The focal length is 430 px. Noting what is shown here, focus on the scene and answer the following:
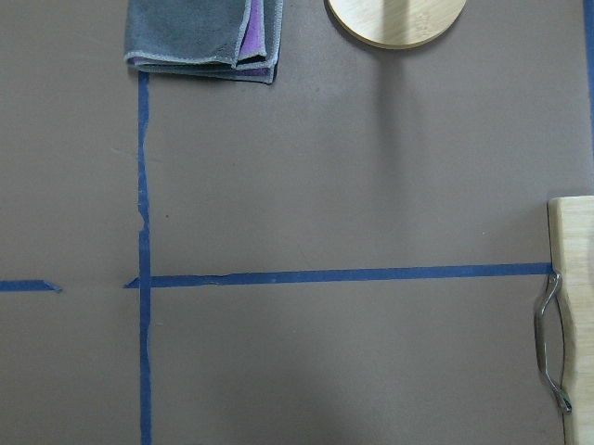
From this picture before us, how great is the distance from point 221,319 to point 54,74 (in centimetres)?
26.8

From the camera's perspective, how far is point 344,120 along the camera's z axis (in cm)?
38.1

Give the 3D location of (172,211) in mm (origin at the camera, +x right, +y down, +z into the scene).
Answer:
(-112, -8, 380)

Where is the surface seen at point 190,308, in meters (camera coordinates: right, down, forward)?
(-0.094, 0.076, 0.376)

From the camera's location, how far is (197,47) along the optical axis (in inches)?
14.61

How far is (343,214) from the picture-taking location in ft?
1.238

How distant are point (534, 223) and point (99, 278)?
15.10 inches

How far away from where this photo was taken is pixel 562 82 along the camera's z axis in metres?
0.380

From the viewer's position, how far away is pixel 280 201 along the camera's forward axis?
379mm

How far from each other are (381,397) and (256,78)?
0.984ft

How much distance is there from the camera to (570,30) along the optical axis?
38.2 centimetres

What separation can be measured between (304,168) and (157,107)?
0.471ft

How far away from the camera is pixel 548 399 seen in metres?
0.366

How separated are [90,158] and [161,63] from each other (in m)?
0.106

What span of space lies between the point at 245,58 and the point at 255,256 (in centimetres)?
17.1

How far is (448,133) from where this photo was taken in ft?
1.244

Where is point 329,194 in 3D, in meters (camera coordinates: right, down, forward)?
(0.027, -0.024, 0.379)

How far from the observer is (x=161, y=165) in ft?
1.255
